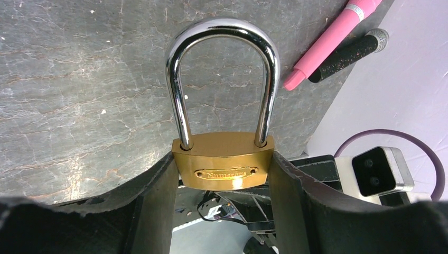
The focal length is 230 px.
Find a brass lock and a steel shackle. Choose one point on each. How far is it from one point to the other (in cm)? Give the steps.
Brass lock: at (223, 163), depth ≈ 12.7 cm
Steel shackle: at (209, 28), depth ≈ 8.8 cm
Offset in the image plane ≈ 5.8 cm
Depth offset = 12.7 − 8.8 = 3.9 cm
Straight-line distance = √(offset in the image plane² + depth offset²) = √(5.8² + 3.9²) = 7.0 cm
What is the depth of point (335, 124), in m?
0.66
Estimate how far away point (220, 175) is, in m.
0.13
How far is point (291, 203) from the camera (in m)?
0.09
